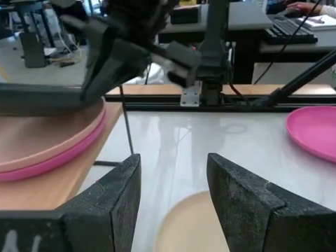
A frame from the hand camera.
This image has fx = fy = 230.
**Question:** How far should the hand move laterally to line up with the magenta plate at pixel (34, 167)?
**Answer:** Roughly 13.2 cm to the left for the magenta plate at pixel (34, 167).

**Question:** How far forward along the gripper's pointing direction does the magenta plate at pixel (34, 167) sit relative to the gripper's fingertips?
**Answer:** 10.5 cm in the pointing direction.

